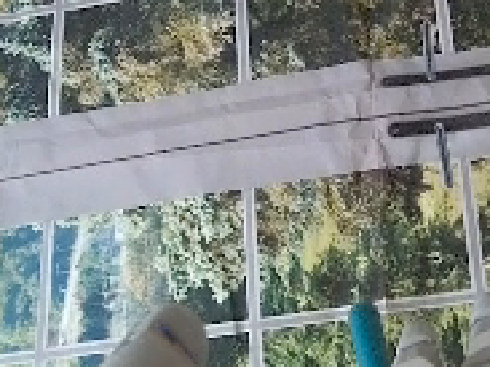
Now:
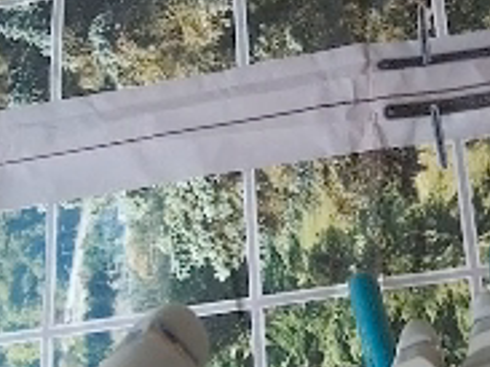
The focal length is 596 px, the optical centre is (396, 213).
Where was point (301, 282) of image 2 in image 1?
[301, 304]
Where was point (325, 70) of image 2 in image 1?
[328, 87]
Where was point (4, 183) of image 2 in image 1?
[0, 200]
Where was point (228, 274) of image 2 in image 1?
[227, 296]
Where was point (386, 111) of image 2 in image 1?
[390, 129]
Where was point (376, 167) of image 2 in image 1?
[379, 186]
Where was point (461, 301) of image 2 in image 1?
[466, 324]
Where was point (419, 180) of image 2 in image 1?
[423, 200]
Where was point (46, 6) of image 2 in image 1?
[46, 21]
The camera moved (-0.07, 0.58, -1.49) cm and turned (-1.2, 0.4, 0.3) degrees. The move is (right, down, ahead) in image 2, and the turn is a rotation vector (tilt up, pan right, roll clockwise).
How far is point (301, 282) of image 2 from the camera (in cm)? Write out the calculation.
Same point in image 1: (301, 304)
Lens distortion: small, but non-square pixels can throw off triangulation
Depth by eye: about 53.7 cm
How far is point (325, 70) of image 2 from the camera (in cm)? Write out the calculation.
Same point in image 1: (328, 87)
Lens distortion: small, but non-square pixels can throw off triangulation
Depth by eye: about 57.9 cm
